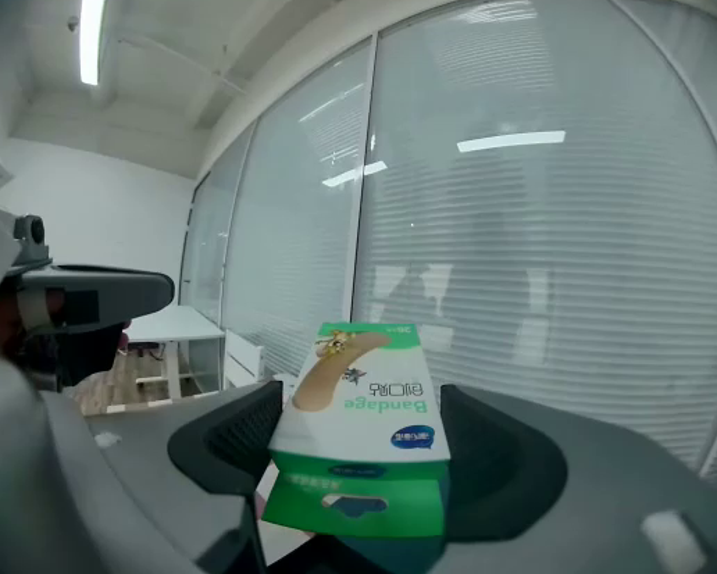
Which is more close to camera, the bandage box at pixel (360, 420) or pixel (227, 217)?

The bandage box at pixel (360, 420).

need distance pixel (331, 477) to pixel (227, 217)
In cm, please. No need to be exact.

Roughly 164 cm.

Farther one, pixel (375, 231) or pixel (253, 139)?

Pixel (253, 139).

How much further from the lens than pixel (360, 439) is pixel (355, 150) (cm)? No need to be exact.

Roughly 57 cm.

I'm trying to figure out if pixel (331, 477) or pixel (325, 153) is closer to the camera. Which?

Pixel (331, 477).

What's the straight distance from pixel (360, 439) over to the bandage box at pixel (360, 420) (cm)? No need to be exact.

Roughly 1 cm.

